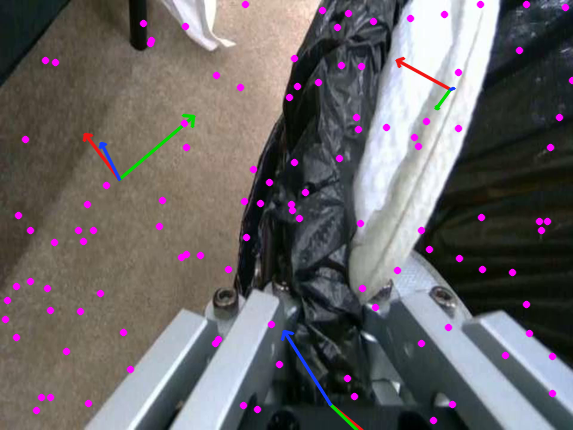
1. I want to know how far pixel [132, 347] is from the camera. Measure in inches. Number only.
14.0
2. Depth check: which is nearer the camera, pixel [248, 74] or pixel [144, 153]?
pixel [144, 153]
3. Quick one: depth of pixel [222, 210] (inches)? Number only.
18.1
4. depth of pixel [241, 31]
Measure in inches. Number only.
23.1
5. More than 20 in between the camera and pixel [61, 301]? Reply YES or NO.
NO.
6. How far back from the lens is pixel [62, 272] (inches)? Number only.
13.8
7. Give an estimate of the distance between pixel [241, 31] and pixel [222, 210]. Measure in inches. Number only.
11.8
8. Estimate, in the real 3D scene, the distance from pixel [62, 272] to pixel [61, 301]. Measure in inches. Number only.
1.0
